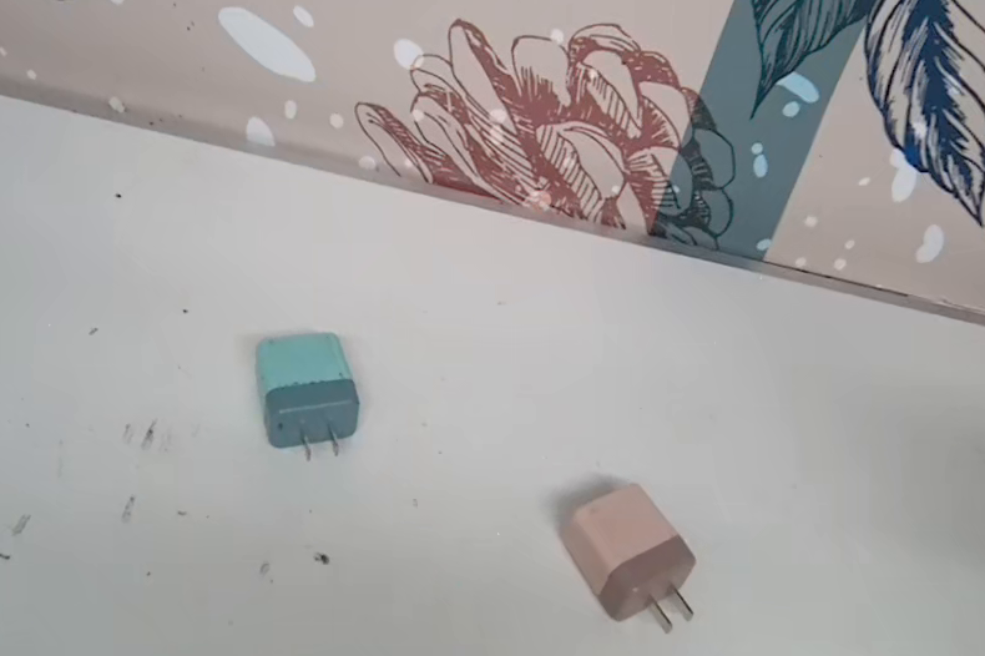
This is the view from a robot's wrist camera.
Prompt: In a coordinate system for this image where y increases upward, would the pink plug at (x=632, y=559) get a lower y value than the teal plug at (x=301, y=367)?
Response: yes

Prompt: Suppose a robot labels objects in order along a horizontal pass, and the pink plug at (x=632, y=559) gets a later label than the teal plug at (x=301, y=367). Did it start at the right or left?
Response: left

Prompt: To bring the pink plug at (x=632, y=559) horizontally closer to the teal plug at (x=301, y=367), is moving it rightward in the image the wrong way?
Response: yes

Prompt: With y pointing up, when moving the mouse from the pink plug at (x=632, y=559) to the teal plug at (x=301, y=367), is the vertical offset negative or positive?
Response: positive

